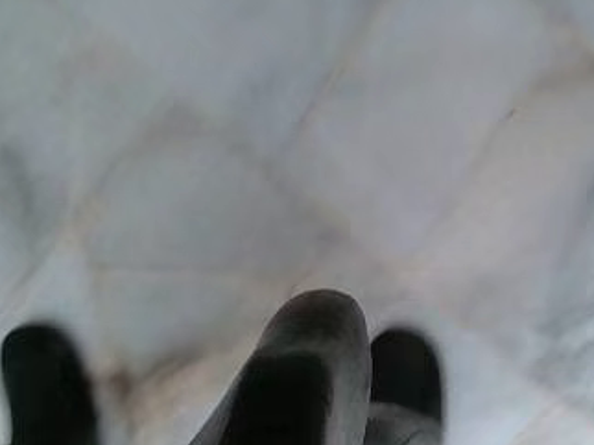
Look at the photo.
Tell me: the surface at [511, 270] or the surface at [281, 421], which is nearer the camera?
The surface at [281, 421].
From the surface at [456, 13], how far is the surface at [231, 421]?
63.8cm.
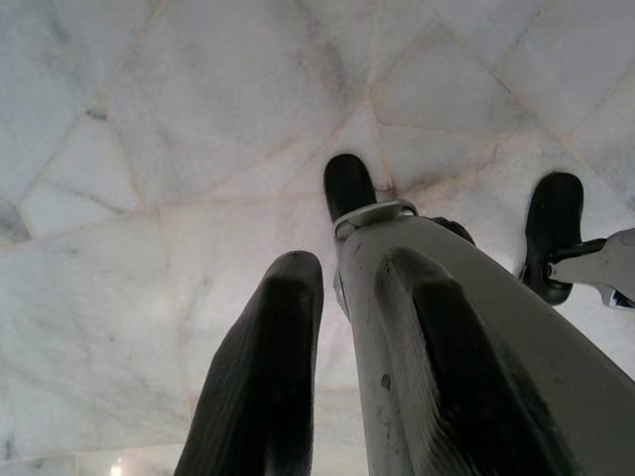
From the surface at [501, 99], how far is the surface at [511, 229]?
19.9cm.
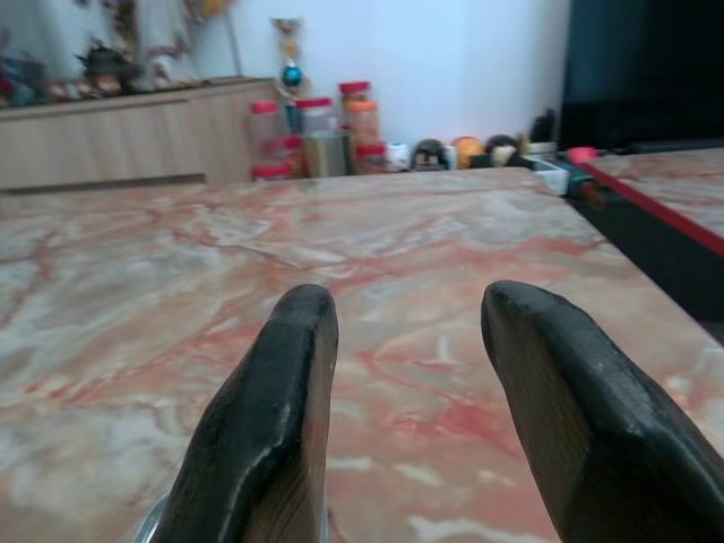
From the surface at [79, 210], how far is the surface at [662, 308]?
83.8cm.
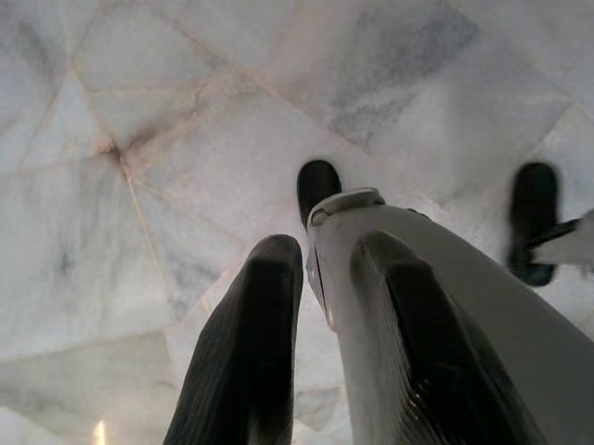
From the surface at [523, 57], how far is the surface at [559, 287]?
39.0cm.
